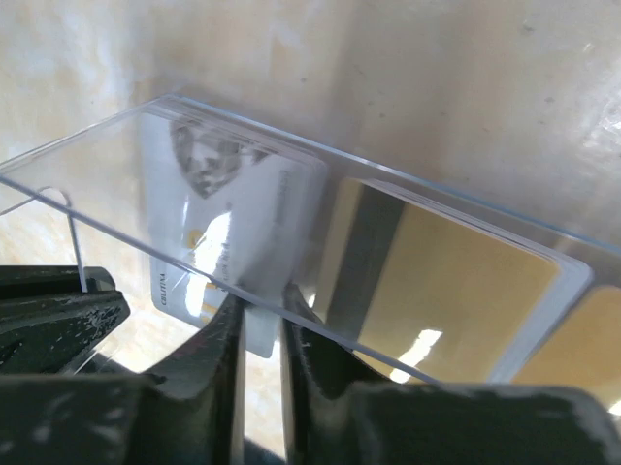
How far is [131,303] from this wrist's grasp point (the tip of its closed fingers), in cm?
9.2

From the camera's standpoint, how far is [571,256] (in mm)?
113

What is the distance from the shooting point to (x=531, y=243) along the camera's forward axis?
4.51 inches

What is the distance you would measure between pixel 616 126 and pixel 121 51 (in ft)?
0.434

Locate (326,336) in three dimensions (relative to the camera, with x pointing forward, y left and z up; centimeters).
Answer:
(9.8, -0.3, -2.4)

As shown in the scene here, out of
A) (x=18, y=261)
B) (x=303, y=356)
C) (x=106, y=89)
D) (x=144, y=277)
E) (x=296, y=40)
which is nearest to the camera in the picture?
(x=303, y=356)

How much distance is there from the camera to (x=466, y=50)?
0.315ft

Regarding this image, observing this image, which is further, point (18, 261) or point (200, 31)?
point (18, 261)

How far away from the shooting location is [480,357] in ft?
0.431

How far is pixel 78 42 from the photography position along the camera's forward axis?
129 mm

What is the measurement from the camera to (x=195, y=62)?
119 millimetres

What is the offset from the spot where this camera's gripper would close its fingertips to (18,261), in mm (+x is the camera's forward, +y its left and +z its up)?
(71, 146, 6)

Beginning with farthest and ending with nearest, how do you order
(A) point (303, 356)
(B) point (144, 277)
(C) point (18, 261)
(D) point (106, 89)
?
(C) point (18, 261) > (B) point (144, 277) > (D) point (106, 89) > (A) point (303, 356)

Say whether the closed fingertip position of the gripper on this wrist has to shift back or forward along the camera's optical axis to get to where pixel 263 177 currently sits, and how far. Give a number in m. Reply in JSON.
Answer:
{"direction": "back", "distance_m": 0.019}

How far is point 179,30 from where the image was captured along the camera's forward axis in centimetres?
11.6

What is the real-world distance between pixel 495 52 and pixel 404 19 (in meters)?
0.021

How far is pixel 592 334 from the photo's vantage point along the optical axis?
0.120 metres

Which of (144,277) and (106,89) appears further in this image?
(144,277)

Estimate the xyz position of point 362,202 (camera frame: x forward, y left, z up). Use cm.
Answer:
(12.3, -1.5, 0.9)

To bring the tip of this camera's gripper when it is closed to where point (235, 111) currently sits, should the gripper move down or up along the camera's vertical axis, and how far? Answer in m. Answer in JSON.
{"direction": "up", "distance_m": 0.057}

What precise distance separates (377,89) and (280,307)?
63 millimetres

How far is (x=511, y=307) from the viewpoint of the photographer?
12.3cm

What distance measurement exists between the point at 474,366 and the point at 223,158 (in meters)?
0.101

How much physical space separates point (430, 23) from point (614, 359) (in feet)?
0.337

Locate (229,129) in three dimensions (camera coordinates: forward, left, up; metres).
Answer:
(0.126, 0.025, 0.031)

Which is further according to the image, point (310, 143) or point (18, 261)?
point (18, 261)

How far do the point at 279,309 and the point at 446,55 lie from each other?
0.076 m
